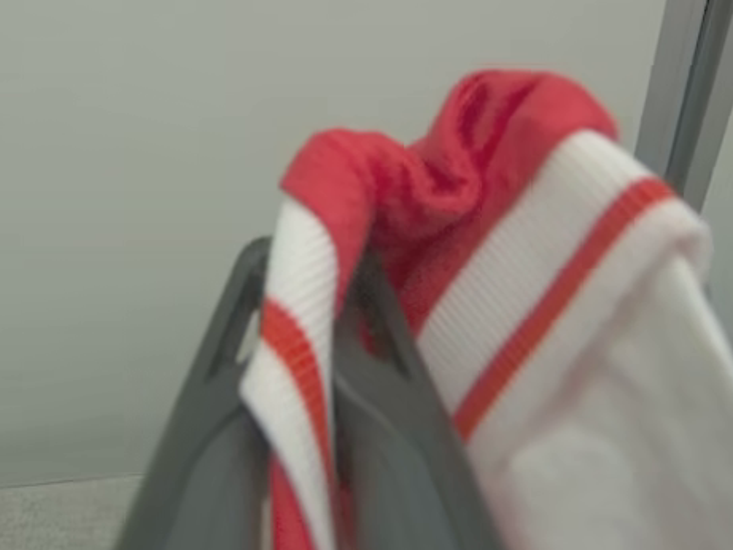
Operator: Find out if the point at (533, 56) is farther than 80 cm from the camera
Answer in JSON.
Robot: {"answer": false}
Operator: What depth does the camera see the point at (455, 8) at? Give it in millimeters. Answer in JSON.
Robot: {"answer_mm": 441}
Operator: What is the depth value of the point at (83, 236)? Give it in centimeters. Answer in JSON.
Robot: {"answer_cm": 50.0}
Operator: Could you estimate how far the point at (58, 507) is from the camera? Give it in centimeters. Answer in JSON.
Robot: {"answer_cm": 29.9}
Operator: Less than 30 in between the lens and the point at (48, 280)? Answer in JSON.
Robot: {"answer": true}
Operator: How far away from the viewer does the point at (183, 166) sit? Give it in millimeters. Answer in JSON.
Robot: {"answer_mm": 478}
